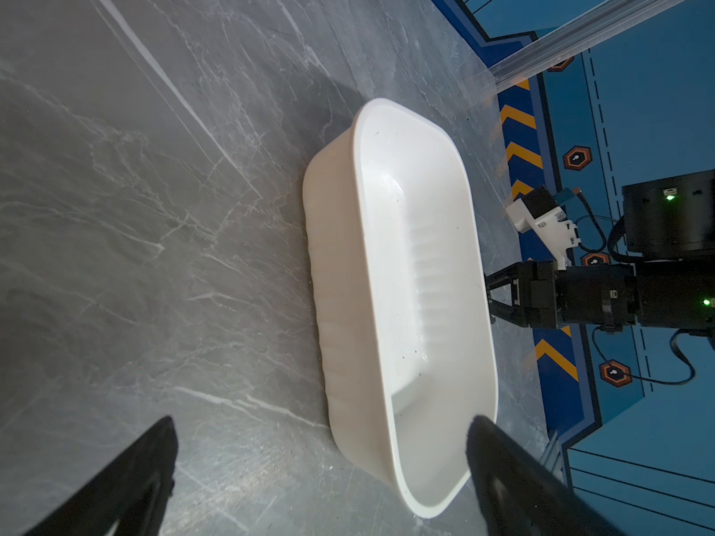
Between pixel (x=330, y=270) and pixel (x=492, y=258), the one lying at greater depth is pixel (x=492, y=258).
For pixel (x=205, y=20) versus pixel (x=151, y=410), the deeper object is pixel (x=205, y=20).
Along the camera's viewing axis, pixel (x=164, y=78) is 15.4 centimeters out.
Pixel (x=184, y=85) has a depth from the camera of 16.1 centimeters.
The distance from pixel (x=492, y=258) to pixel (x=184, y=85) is 47.2 centimeters.
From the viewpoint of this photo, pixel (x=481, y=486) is 9.4 centimeters away.
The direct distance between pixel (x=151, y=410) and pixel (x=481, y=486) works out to 14.0 centimeters.
